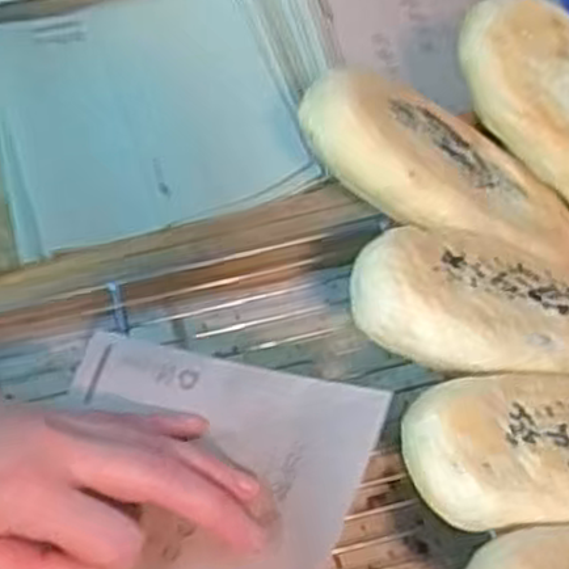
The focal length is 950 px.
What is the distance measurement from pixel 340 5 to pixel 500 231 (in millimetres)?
269

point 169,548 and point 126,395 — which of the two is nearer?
point 169,548

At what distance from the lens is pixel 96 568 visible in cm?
33.7

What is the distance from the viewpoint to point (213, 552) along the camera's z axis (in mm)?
363

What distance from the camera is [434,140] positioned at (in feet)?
1.462

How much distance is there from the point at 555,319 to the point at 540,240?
5.2cm

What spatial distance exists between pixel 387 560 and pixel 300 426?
0.375ft

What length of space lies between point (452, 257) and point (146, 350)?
0.468 ft

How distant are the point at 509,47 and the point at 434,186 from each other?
0.242ft

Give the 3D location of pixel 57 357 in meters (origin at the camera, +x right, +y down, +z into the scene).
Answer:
(-0.118, 0.038, 0.487)

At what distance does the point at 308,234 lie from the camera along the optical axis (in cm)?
52.0

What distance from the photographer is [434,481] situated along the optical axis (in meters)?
0.353

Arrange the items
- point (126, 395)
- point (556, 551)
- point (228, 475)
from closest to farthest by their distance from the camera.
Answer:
point (556, 551) → point (228, 475) → point (126, 395)

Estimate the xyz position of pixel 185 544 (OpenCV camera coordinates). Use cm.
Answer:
(-3.9, 10.2, 36.3)

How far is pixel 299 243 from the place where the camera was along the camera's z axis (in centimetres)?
51.9

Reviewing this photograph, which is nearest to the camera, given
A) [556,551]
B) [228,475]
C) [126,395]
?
[556,551]

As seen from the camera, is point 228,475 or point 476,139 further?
point 476,139

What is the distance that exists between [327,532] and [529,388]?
3.96 inches

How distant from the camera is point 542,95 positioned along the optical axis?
0.452 metres

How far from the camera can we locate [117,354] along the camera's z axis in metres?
0.435

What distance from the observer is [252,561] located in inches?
14.40

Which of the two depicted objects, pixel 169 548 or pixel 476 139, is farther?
pixel 476 139

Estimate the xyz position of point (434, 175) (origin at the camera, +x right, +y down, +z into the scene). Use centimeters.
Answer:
(6.6, -4.7, 43.2)
